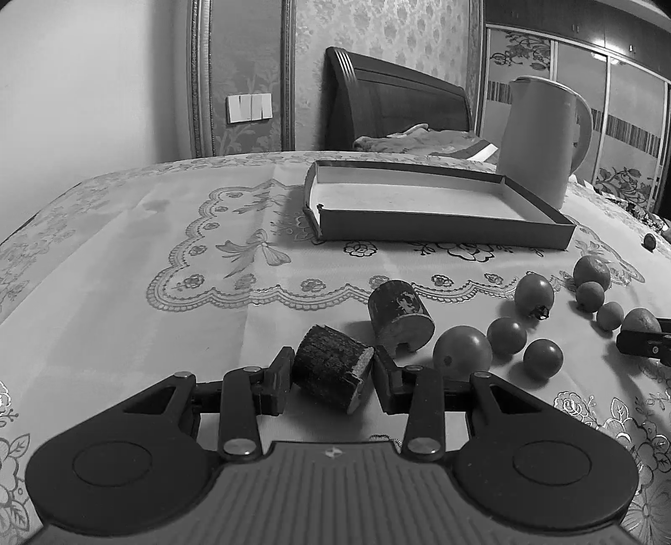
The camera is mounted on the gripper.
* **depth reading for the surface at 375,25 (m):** 1.224
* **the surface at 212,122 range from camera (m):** 0.820
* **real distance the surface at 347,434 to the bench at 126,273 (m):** 0.240
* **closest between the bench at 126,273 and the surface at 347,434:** surface at 347,434
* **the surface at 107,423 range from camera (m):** 0.056
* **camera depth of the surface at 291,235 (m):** 0.306
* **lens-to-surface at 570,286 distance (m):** 0.253
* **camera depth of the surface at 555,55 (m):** 2.159
